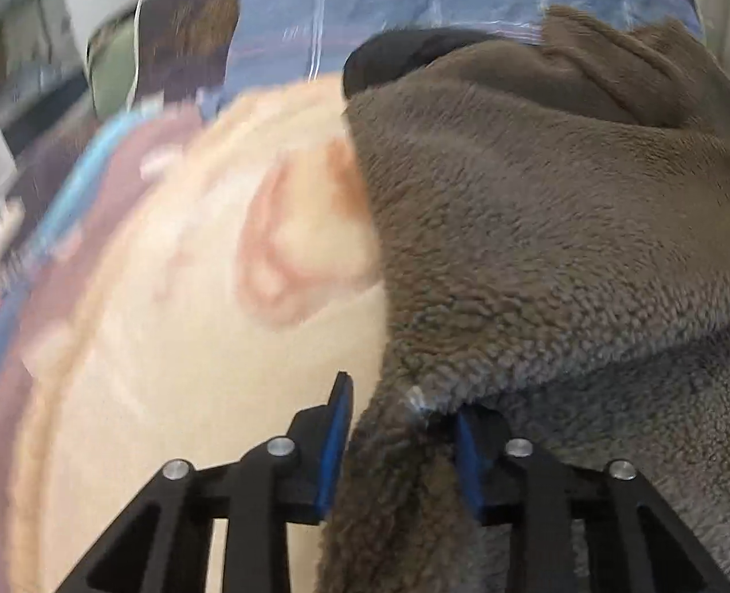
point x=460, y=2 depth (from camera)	0.669 m
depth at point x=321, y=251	0.204 m
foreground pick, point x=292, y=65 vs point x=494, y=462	Point x=494, y=462
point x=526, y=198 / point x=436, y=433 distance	0.099 m
